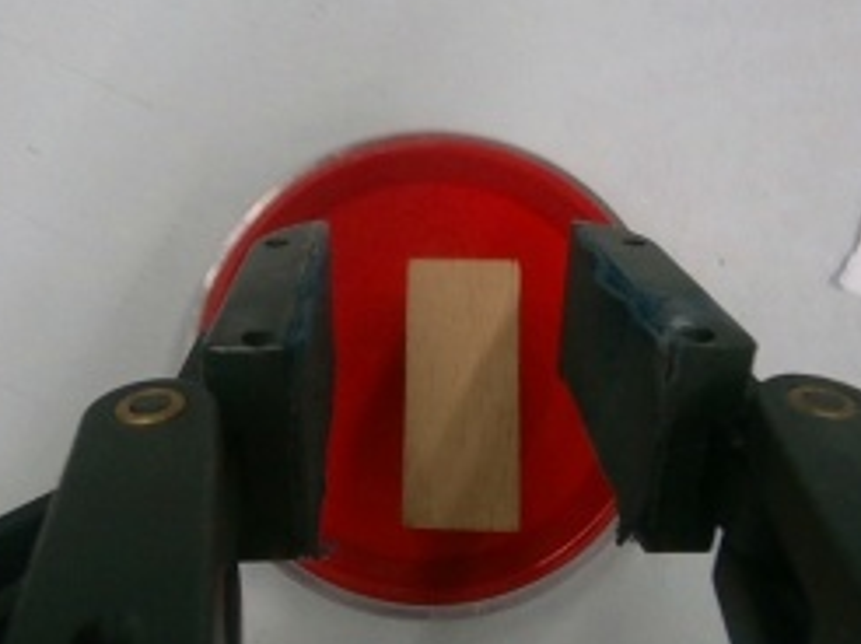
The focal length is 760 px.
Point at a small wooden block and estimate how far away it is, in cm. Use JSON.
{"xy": [463, 393], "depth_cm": 9.0}
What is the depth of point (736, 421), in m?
0.08
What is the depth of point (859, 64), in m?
0.14
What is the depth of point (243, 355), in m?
0.07
